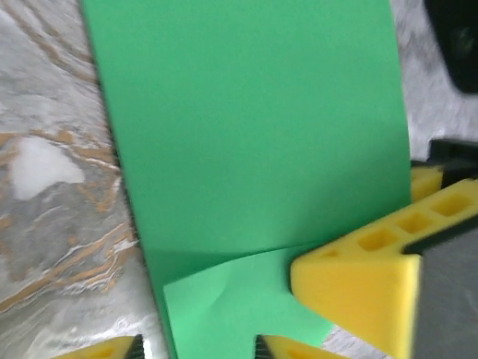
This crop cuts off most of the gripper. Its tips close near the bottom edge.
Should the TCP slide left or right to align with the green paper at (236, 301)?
right
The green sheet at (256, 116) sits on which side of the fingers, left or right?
Looks like right.
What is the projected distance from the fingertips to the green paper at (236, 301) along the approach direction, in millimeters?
Approx. 39 mm.
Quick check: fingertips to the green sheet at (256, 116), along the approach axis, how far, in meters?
The green sheet at (256, 116) is 0.061 m ahead.
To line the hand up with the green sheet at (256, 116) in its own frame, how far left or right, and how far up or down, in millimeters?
Go 20 mm to the right and 49 mm up.
